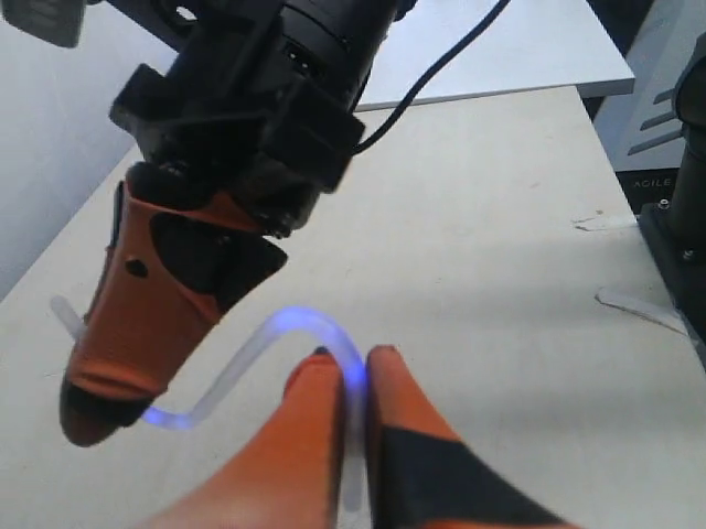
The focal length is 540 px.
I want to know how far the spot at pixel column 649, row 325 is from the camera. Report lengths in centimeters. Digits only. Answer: 45.8
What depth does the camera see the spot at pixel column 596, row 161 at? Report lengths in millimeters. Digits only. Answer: 650
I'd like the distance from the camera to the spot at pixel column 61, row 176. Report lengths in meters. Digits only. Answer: 0.826
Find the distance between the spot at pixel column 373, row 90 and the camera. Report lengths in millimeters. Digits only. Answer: 918
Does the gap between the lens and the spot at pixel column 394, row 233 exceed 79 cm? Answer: no
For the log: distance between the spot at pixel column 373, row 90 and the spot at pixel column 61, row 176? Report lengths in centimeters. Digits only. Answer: 50.8
